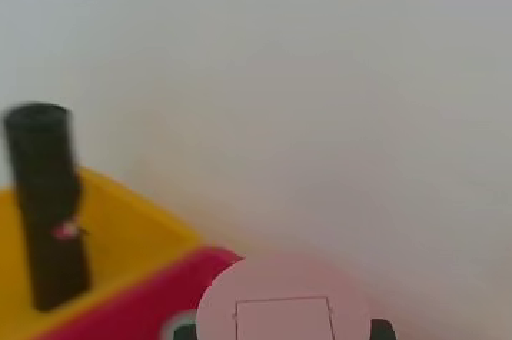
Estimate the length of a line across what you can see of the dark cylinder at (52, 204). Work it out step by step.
Real span ≈ 4.2 cm
Opposite edges: (19, 211), (80, 200)
Span in the image = sqrt((80 - 19)^2 + (211 - 200)^2) = 62 px
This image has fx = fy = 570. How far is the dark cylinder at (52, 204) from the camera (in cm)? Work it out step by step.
Distance from the camera = focal length * real span / span in the image = 570 * 4.2 / 62 = 38.6 cm
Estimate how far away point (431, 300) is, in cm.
39.3
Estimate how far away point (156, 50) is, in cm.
48.2
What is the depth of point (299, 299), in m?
0.162
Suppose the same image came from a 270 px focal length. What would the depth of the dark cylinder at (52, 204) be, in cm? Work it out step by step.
Distance from the camera = focal length * real span / span in the image = 270 * 4.2 / 62 = 18.3 cm
